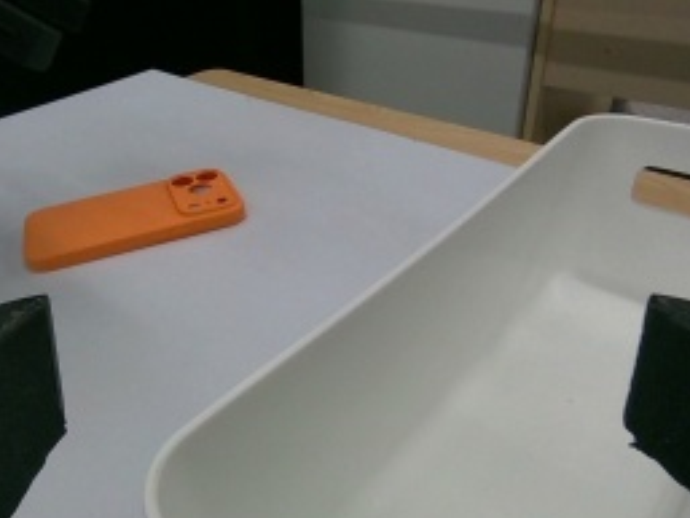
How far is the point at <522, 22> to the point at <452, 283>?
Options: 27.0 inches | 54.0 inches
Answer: 54.0 inches
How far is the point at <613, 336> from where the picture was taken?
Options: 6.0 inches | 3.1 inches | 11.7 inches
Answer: 11.7 inches
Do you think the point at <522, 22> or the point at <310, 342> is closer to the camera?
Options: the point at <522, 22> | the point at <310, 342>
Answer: the point at <310, 342>
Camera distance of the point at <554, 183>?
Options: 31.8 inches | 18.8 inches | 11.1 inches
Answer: 11.1 inches
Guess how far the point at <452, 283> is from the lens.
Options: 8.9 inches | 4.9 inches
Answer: 8.9 inches
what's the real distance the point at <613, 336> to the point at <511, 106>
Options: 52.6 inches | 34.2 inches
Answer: 52.6 inches
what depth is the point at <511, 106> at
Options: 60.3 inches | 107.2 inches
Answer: 60.3 inches
